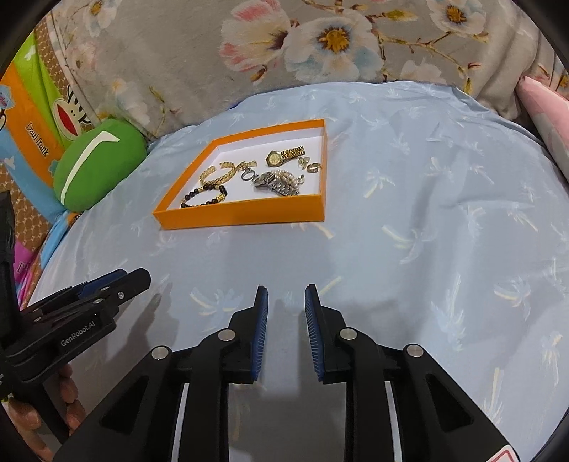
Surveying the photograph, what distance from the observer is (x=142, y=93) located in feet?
1.367

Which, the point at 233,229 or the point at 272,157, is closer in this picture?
the point at 233,229

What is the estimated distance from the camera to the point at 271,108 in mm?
405

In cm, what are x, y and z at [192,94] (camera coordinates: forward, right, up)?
(45.0, -24.4, 37.9)

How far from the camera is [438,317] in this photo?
0.114 meters

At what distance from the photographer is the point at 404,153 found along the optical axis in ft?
0.832

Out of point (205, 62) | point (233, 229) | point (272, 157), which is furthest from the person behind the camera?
point (205, 62)

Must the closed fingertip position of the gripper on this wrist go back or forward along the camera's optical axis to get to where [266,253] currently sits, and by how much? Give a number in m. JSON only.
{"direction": "forward", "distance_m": 0.066}

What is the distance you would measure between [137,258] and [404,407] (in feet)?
0.978

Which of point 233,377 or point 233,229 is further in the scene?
point 233,229

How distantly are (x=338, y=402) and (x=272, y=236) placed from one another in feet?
0.493

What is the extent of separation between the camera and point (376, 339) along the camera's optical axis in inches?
4.81

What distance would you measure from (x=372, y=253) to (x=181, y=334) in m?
0.169

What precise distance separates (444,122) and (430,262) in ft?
1.001

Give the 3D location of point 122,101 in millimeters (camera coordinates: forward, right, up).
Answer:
(419, -486, 408)

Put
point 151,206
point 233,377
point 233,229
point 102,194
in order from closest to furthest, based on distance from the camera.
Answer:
1. point 233,377
2. point 233,229
3. point 151,206
4. point 102,194

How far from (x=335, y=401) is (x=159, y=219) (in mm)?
263

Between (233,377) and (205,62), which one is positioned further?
(205,62)

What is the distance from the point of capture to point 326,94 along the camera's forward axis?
1.236ft

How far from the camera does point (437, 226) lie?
160mm

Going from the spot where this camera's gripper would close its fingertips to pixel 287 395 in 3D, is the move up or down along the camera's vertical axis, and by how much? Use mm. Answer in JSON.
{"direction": "down", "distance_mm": 60}

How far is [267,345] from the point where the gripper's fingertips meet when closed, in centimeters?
3.9

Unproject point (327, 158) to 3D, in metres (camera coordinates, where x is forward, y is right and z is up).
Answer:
(0.278, 0.056, 0.108)

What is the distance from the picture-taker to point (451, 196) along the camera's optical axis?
179 mm

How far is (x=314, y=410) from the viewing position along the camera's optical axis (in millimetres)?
102

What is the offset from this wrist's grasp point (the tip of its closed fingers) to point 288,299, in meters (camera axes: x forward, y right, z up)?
(0.030, 0.001, -0.008)
